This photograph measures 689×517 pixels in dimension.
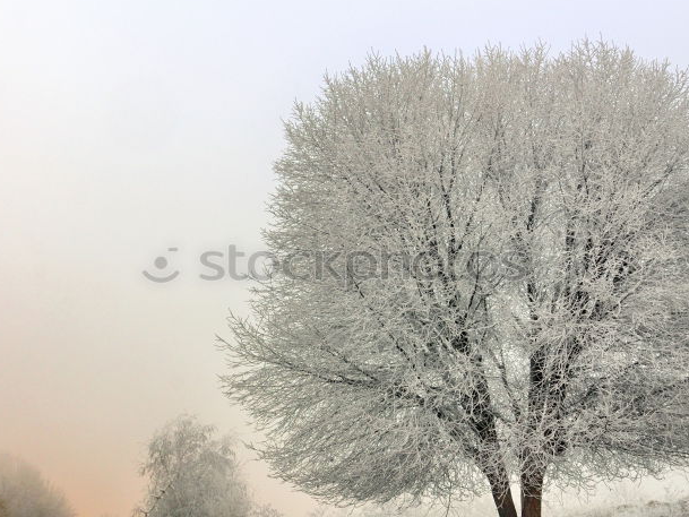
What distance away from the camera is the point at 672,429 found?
9249 mm

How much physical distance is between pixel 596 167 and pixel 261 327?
17.4ft

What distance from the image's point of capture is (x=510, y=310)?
8909 millimetres

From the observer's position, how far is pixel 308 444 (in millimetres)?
9136

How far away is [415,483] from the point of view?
9167 mm

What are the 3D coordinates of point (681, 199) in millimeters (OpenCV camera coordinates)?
(5035, -877, 10228)

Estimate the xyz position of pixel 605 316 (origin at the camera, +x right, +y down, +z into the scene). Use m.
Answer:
(3.43, 0.76, 8.95)

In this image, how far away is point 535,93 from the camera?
34.4 ft

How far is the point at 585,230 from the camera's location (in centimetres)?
938

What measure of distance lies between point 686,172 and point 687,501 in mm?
10989

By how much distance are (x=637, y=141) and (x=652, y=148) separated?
11.7 inches

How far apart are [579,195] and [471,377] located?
3.02 metres

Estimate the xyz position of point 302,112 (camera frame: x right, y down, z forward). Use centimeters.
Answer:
(-64, -223, 1040)

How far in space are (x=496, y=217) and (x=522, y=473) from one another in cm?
332

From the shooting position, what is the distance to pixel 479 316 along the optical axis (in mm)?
8815

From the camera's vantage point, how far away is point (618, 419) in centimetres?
857

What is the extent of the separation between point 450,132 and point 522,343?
2.93 metres

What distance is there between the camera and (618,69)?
35.1 ft
